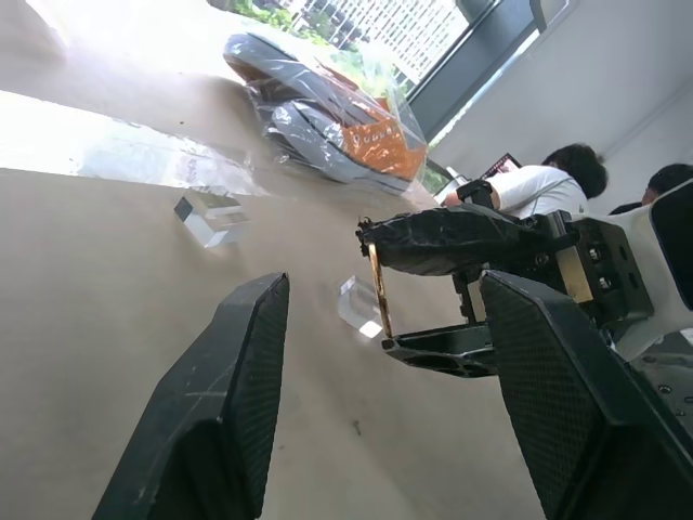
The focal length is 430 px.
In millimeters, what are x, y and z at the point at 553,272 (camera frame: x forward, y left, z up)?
(161, -79, -5)

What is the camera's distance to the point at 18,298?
0.431ft

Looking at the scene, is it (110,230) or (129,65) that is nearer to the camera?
(110,230)

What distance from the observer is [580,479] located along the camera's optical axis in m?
0.06

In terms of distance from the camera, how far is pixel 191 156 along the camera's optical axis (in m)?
0.28

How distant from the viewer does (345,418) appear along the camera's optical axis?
0.20 meters

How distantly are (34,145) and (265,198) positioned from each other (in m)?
0.15

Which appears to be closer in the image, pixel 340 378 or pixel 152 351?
pixel 152 351

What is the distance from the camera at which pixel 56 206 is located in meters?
0.17

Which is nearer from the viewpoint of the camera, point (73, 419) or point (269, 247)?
point (73, 419)

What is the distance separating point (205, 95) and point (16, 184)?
236 millimetres

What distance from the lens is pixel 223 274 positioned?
0.21 metres

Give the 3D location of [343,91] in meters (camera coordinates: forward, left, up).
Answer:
(0.472, 0.003, 0.188)

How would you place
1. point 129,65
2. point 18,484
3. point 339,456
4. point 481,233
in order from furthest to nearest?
point 129,65
point 339,456
point 481,233
point 18,484

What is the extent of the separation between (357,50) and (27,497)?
22.81 inches

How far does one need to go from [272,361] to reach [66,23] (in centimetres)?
32.4

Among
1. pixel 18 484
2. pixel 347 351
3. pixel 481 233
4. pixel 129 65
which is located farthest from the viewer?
pixel 129 65

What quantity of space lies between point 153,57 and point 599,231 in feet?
1.17

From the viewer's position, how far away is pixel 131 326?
15.4 centimetres

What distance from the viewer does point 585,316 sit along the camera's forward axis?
0.07 m

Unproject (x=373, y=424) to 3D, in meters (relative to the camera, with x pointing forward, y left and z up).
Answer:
(0.211, -0.013, -0.082)

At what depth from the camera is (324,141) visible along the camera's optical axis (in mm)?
437

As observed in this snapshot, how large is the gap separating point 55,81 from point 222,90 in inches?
7.54
